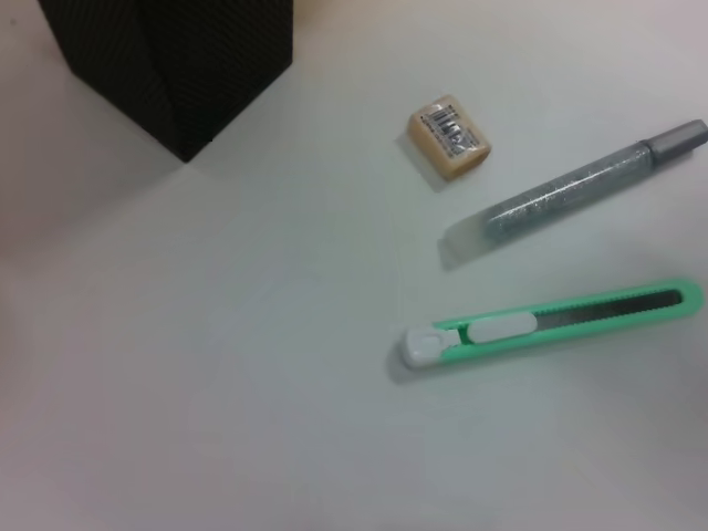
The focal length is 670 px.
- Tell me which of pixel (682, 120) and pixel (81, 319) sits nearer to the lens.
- pixel (81, 319)
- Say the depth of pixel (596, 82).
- 12.7 in
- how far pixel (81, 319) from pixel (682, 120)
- 11.0 in
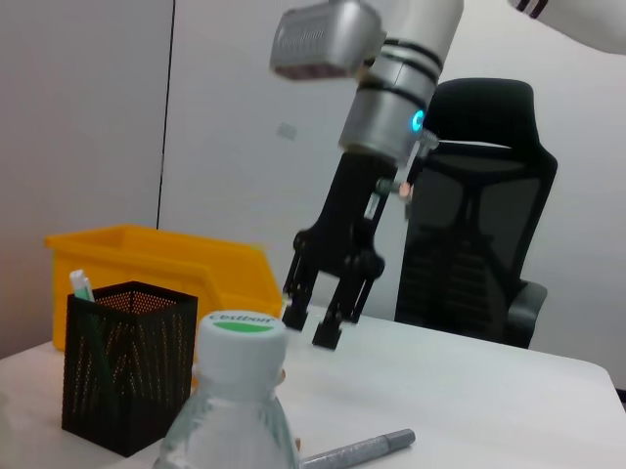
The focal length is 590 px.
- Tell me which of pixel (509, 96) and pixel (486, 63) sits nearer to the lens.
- pixel (509, 96)
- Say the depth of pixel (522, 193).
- 67.3 in
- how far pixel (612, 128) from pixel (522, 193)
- 27.7 in
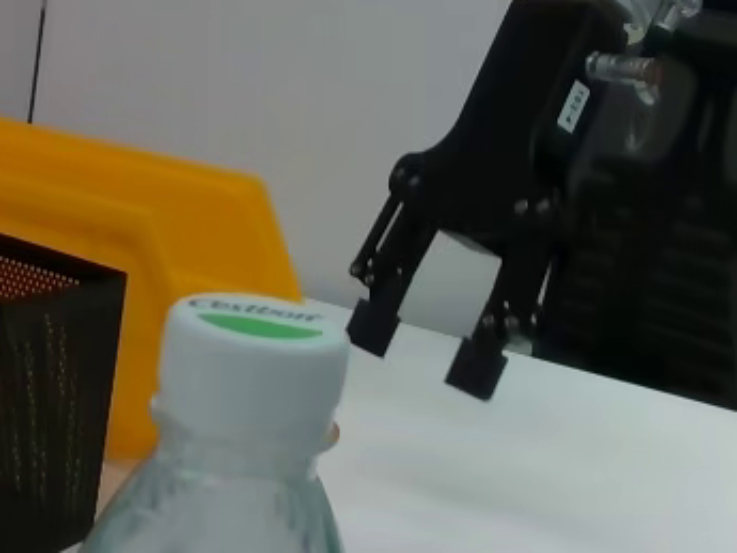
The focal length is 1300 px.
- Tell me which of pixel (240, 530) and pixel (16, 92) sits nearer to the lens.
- pixel (240, 530)
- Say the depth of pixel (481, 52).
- 35.7 in
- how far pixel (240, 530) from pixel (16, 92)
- 31.9 in
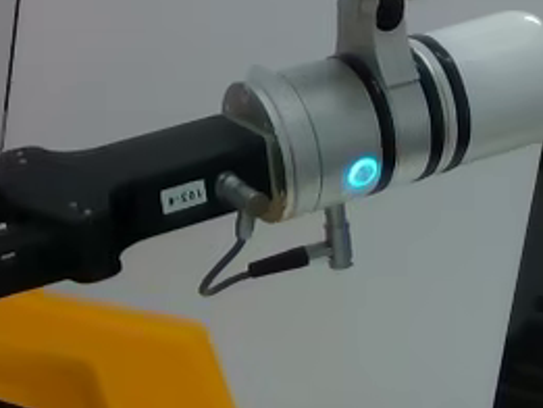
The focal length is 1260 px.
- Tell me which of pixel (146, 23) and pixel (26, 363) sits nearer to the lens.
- pixel (26, 363)
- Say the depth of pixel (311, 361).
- 37.1 in
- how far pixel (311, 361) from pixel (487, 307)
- 5.4 in
